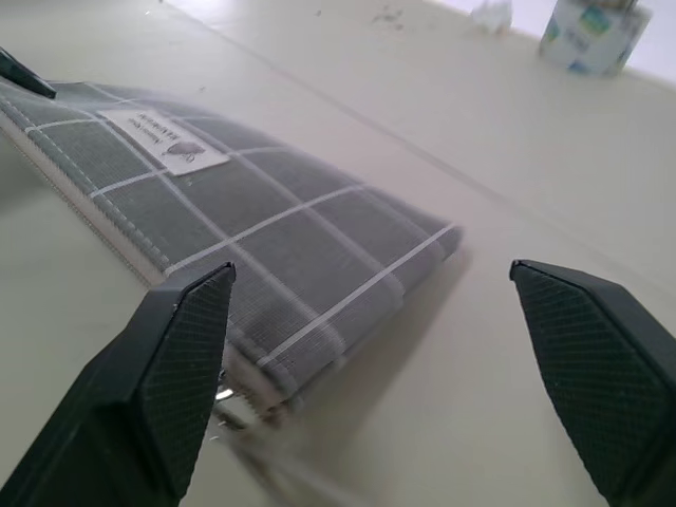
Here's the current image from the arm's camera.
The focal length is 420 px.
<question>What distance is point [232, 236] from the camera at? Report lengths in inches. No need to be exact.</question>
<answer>~6in</answer>
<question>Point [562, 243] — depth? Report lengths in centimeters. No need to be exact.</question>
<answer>~23cm</answer>
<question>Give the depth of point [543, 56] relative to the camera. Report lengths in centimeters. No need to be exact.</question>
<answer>~46cm</answer>
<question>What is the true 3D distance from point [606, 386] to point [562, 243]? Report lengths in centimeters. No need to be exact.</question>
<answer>~18cm</answer>
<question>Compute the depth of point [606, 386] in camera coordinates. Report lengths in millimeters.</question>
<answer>~67mm</answer>
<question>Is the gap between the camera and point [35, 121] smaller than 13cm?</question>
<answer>no</answer>
